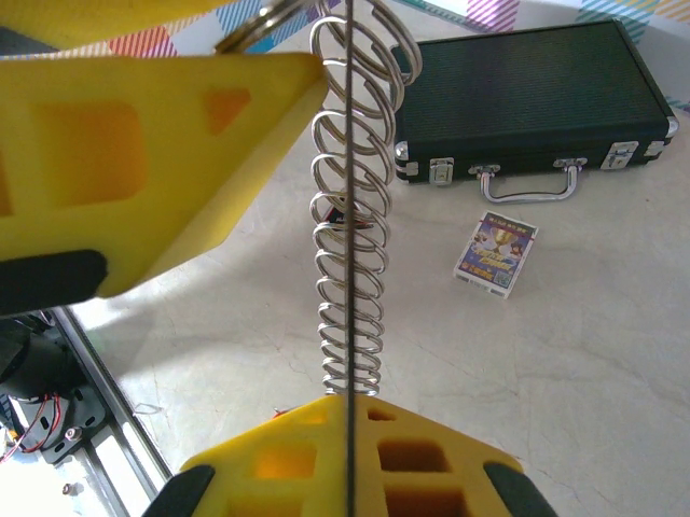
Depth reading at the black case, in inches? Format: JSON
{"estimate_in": 19.2}
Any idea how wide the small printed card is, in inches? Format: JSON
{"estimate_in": 2.2}
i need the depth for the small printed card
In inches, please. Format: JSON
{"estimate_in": 17.4}
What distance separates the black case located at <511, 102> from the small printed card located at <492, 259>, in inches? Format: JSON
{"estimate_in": 7.5}
